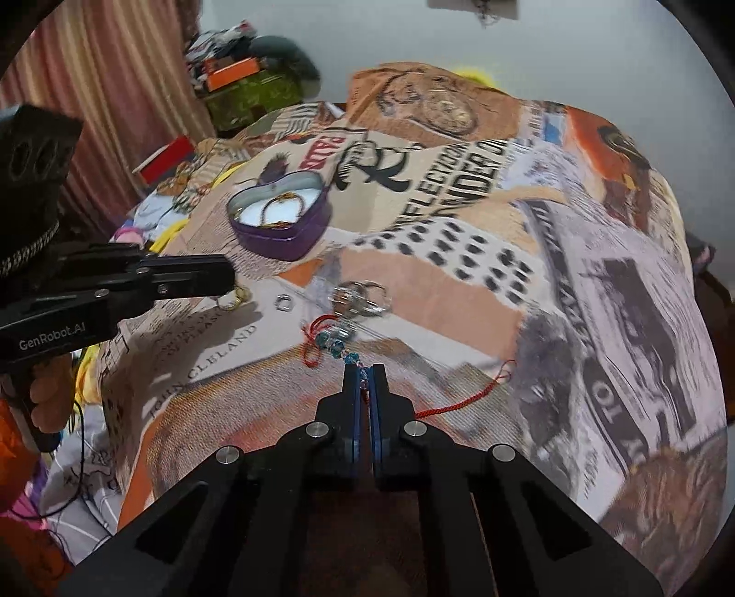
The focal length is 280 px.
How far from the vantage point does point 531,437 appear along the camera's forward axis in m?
0.100

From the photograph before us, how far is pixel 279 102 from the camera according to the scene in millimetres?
1305

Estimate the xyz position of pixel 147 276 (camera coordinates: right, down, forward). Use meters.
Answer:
(-0.093, -0.012, 0.100)

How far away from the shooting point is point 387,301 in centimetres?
15.4

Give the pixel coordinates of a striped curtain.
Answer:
[92, 92]

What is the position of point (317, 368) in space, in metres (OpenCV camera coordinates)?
(-0.020, 0.030, 0.132)

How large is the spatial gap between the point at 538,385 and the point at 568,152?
1.420 feet

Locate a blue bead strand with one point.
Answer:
(335, 342)

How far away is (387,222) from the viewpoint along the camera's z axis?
0.812 feet

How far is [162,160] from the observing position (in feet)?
2.871

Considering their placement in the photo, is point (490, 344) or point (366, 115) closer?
point (490, 344)

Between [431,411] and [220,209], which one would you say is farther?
[220,209]

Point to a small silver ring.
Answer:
(284, 302)

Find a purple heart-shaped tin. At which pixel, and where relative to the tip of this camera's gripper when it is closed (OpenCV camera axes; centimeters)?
(284,241), offset (-6.1, -8.7, 9.1)

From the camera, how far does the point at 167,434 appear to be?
0.098m

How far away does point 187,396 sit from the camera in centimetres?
11.5

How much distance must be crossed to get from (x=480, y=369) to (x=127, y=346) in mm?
268

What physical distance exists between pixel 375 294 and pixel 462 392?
0.233ft

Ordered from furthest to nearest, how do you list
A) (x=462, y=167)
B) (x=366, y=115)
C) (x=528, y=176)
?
(x=366, y=115) > (x=462, y=167) > (x=528, y=176)

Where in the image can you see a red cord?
[460,405]

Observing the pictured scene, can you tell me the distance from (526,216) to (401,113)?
41.9 cm

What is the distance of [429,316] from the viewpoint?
0.145 m
